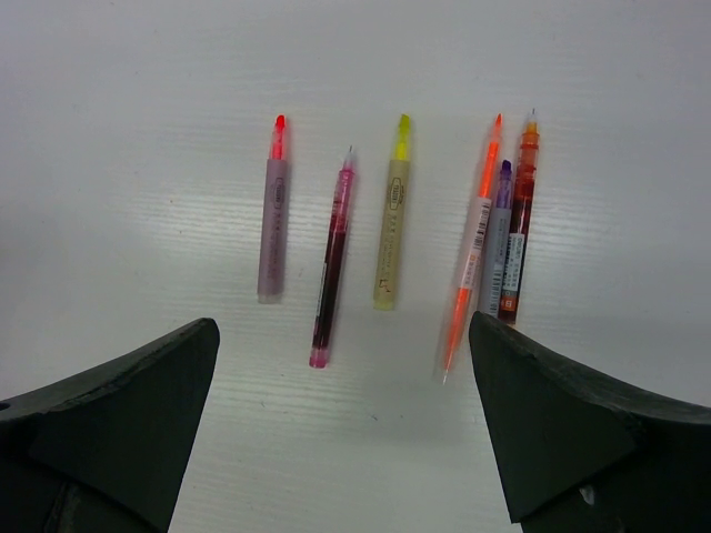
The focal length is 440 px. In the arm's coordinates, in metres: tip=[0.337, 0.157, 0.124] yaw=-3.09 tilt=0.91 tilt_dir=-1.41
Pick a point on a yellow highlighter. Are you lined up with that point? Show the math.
Yellow highlighter: pixel (391, 222)
Spot straight below the gripper: (373, 309)
Error right in the image ~ 0.011 m
Error up in the image ~ 0.047 m
Image right, in the arm's axes = (cos(yaw), sin(yaw)) = (cos(-3.09), sin(-3.09)) = (-0.999, -0.052)
Image up, in the arm's axes = (-sin(yaw), cos(yaw)) = (0.052, -0.999)
Move = error right * image right + error up * image up = 0.011 * (-0.999, -0.052) + 0.047 * (0.052, -0.999) = (-0.009, -0.048) m
Goal = tip + move = (0.337, 0.157) + (-0.009, -0.048) = (0.328, 0.109) m
Distance to move = sqrt((-0.009)**2 + (-0.048)**2) = 0.049 m
Lined up (within 0.02 m)? 0.049 >= 0.02, so no
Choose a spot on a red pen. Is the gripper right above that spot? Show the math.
Red pen: pixel (517, 222)
Spot straight below the gripper: (373, 309)
Error right in the image ~ 0.075 m
Error up in the image ~ 0.045 m
Image right, in the arm's axes = (cos(yaw), sin(yaw)) = (cos(-3.09), sin(-3.09)) = (-0.999, -0.052)
Image up, in the arm's axes = (-sin(yaw), cos(yaw)) = (0.052, -0.999)
Move = error right * image right + error up * image up = 0.075 * (-0.999, -0.052) + 0.045 * (0.052, -0.999) = (-0.073, -0.049) m
Goal = tip + move = (0.337, 0.157) + (-0.073, -0.049) = (0.264, 0.108) m
Distance to move = sqrt((-0.073)**2 + (-0.049)**2) = 0.088 m
Lined up (within 0.02 m)? 0.088 >= 0.02, so no
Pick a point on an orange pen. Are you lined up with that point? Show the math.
Orange pen: pixel (472, 268)
Spot straight below the gripper: (373, 309)
Error right in the image ~ 0.053 m
Error up in the image ~ 0.022 m
Image right, in the arm's axes = (cos(yaw), sin(yaw)) = (cos(-3.09), sin(-3.09)) = (-0.999, -0.052)
Image up, in the arm's axes = (-sin(yaw), cos(yaw)) = (0.052, -0.999)
Move = error right * image right + error up * image up = 0.053 * (-0.999, -0.052) + 0.022 * (0.052, -0.999) = (-0.052, -0.025) m
Goal = tip + move = (0.337, 0.157) + (-0.052, -0.025) = (0.285, 0.132) m
Distance to move = sqrt((-0.052)**2 + (-0.025)**2) = 0.058 m
Lined up (within 0.02 m)? 0.058 >= 0.02, so no
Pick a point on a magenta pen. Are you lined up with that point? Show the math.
Magenta pen: pixel (334, 261)
Spot straight below the gripper: (373, 309)
Error right in the image ~ -0.021 m
Error up in the image ~ 0.027 m
Image right, in the arm's axes = (cos(yaw), sin(yaw)) = (cos(-3.09), sin(-3.09)) = (-0.999, -0.052)
Image up, in the arm's axes = (-sin(yaw), cos(yaw)) = (0.052, -0.999)
Move = error right * image right + error up * image up = -0.021 * (-0.999, -0.052) + 0.027 * (0.052, -0.999) = (0.022, -0.026) m
Goal = tip + move = (0.337, 0.157) + (0.022, -0.026) = (0.359, 0.131) m
Distance to move = sqrt(0.022**2 + (-0.026)**2) = 0.034 m
Lined up (within 0.02 m)? 0.034 >= 0.02, so no
